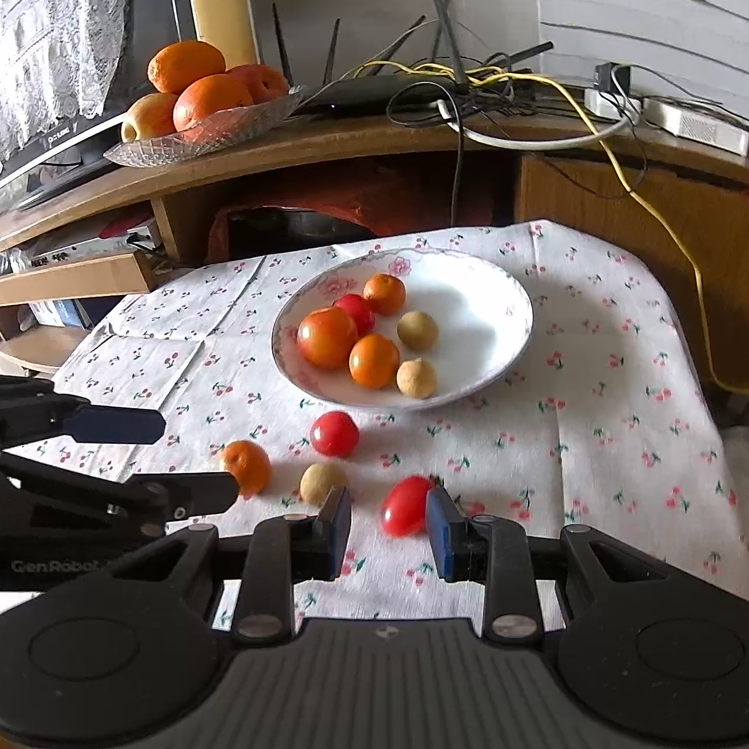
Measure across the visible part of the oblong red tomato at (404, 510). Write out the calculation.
Real size ~ 3.1 cm
Edges: (398, 537), (414, 475)
Apparent size = sqrt((414 - 398)**2 + (537 - 475)**2) = 64 px
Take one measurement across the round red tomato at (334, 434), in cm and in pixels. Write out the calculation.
Real size ~ 2.9 cm
Edges: (310, 433), (360, 436)
Apparent size = sqrt((360 - 310)**2 + (436 - 433)**2) = 50 px
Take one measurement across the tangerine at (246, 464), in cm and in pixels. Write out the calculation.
Real size ~ 3.3 cm
Edges: (232, 442), (263, 490)
Apparent size = sqrt((263 - 232)**2 + (490 - 442)**2) = 57 px
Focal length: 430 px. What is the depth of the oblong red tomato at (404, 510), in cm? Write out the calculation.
Distance from the camera = focal length * real size / apparent size = 430 * 3.1 / 64 = 20.8 cm
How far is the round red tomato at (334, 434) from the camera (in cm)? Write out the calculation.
Distance from the camera = focal length * real size / apparent size = 430 * 2.9 / 50 = 24.9 cm
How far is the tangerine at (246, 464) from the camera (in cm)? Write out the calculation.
Distance from the camera = focal length * real size / apparent size = 430 * 3.3 / 57 = 24.9 cm
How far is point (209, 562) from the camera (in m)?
0.077
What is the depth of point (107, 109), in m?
0.486
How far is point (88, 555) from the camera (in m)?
0.091
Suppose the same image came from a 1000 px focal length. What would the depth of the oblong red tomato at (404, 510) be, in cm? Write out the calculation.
Distance from the camera = focal length * real size / apparent size = 1000 * 3.1 / 64 = 48.4 cm
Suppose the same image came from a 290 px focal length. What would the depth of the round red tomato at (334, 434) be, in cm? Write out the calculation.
Distance from the camera = focal length * real size / apparent size = 290 * 2.9 / 50 = 16.8 cm
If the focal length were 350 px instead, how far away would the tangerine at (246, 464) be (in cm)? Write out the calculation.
Distance from the camera = focal length * real size / apparent size = 350 * 3.3 / 57 = 20.3 cm
